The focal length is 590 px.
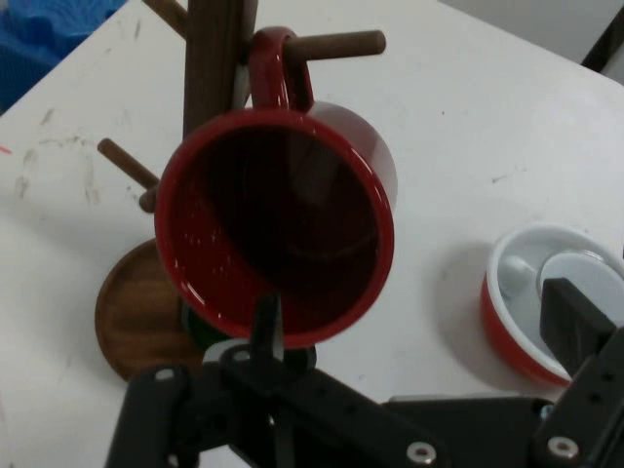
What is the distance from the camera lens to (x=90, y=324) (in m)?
0.443

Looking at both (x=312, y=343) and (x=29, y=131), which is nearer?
(x=312, y=343)

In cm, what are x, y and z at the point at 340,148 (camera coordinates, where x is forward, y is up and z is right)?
(21.1, 3.0, 1.0)

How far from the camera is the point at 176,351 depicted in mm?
436

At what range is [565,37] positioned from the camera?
116.0cm

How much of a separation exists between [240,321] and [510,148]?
0.512m

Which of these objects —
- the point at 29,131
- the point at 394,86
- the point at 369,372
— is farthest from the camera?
the point at 394,86

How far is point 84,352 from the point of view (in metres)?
0.430

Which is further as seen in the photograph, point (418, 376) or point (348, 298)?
point (418, 376)

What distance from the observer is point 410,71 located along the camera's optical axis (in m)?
0.712

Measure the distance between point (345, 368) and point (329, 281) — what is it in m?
0.199

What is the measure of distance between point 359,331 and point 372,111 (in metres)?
0.275

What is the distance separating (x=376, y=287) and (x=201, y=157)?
0.290 ft

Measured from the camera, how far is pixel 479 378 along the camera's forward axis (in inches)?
19.44

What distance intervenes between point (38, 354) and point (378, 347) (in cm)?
25.8

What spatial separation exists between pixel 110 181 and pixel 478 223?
35.4 cm

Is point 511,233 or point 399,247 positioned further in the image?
point 399,247

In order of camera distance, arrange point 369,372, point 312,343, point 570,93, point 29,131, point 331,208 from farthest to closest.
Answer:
1. point 570,93
2. point 29,131
3. point 369,372
4. point 331,208
5. point 312,343

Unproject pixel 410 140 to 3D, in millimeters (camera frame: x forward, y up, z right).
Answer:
(644, 101, 107)

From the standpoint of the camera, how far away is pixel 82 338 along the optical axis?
0.436 meters

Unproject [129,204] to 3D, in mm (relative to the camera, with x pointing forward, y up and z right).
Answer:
(511, 25, -158)

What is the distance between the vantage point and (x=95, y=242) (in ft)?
1.583

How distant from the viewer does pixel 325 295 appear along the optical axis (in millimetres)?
278
